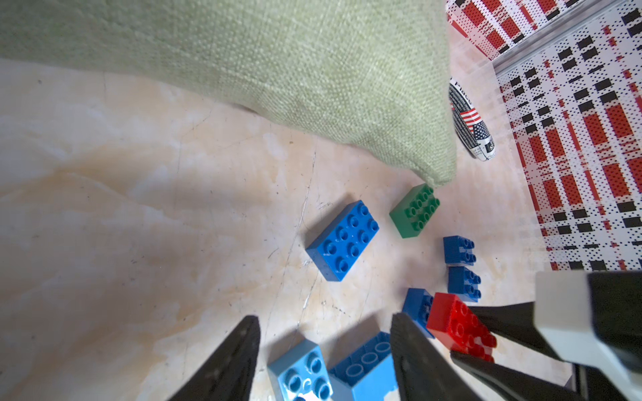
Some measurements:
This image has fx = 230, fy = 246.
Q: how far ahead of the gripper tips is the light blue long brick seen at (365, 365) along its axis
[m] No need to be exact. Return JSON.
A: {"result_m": 0.04}
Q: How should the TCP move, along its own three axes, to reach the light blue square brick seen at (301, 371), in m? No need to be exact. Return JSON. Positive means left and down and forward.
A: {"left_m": 0.01, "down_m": 0.07, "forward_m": 0.02}
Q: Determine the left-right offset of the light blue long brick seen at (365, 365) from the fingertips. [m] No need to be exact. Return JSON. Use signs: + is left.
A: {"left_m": -0.03}
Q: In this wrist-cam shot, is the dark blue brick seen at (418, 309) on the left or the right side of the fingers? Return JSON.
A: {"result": "right"}
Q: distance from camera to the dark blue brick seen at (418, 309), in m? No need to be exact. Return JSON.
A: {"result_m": 0.22}
